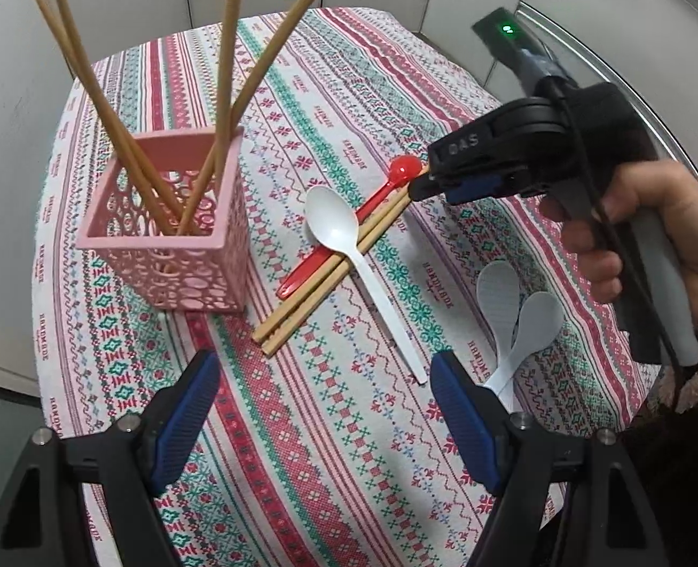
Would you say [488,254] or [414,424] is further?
[488,254]

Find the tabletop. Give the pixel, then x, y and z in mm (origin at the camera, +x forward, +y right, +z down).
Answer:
(338, 495), at (173, -4, 132)

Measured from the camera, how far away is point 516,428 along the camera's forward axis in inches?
2.91

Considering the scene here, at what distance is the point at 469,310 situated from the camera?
24.1 centimetres

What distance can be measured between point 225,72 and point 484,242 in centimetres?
23.7

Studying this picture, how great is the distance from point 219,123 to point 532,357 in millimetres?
271

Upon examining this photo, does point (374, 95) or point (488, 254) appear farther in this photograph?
point (374, 95)

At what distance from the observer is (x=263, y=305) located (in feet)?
0.72

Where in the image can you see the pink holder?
(167,233)

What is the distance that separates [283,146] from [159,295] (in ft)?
0.59

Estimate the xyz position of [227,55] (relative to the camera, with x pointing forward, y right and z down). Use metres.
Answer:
(0.114, -0.053, -0.102)

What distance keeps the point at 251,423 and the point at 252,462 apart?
26 millimetres

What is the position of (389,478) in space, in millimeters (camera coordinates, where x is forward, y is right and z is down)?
(182, 28, 124)

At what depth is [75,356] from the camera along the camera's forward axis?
17.3cm

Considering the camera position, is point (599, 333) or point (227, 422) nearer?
point (227, 422)

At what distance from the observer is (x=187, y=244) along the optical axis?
122 mm

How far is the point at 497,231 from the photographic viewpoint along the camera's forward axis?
27.6cm

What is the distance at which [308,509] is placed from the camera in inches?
6.54

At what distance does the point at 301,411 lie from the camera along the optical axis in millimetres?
193
